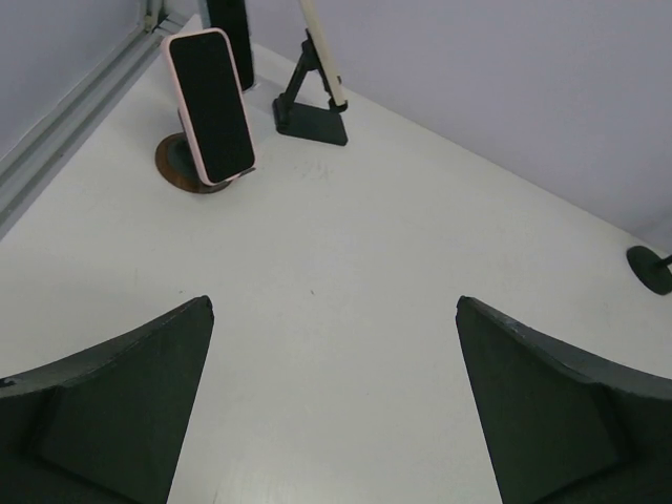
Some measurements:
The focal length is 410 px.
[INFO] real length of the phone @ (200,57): 148 mm
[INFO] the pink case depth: 407 mm
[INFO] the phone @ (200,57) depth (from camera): 404 mm
